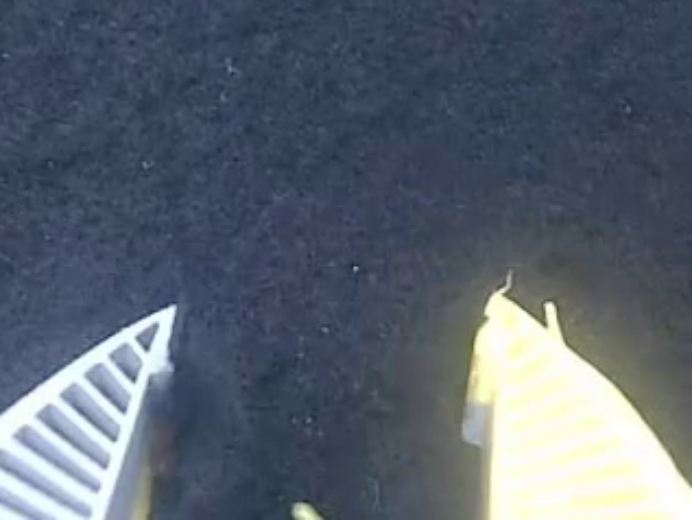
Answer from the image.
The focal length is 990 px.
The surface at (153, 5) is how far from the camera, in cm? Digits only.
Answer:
19.8
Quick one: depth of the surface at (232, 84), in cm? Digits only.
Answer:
19.6
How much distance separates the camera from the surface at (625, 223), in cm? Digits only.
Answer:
20.9
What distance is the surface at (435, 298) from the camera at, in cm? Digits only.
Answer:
19.0
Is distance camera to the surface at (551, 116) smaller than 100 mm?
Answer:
No
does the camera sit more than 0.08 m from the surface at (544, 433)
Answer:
Yes
